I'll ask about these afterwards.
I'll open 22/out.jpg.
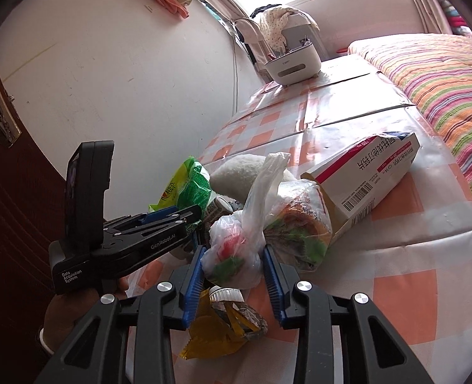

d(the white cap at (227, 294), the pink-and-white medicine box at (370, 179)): 15.9 cm
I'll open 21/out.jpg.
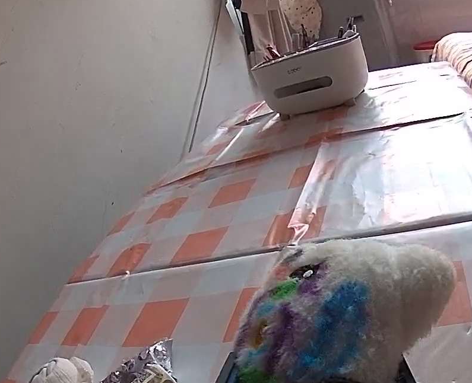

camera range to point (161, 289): 34.8 cm
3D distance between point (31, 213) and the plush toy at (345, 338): 70.7 cm
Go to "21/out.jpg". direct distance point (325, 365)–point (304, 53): 60.4 cm
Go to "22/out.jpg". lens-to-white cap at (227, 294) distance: 12.3 cm
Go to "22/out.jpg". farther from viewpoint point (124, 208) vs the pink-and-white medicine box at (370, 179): point (124, 208)
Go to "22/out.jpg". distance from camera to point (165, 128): 72.0 cm
